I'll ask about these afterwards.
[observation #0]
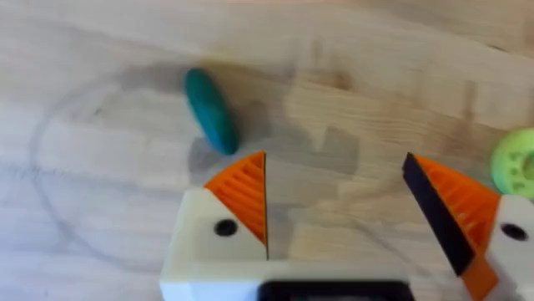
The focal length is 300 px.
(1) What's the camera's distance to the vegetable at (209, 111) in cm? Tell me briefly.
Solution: The vegetable at (209, 111) appears at a camera distance of 27.9 centimeters.
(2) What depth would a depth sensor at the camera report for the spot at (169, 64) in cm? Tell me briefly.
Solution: The camera sees the spot at (169, 64) at a depth of 29.6 centimeters.
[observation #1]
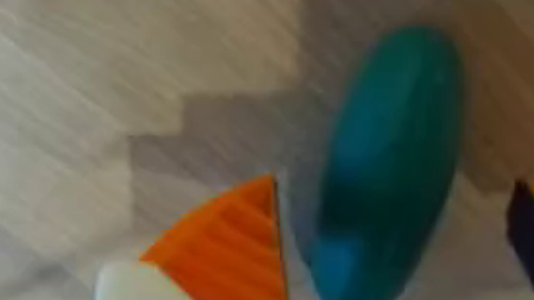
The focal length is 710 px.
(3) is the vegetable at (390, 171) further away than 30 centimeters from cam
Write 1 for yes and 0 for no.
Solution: 0
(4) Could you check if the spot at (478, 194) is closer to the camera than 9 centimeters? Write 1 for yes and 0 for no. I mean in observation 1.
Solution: 0
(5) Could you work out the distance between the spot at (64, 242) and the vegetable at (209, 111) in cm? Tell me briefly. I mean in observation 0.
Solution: A string stretched from the spot at (64, 242) to the vegetable at (209, 111) would measure 19.7 centimeters.
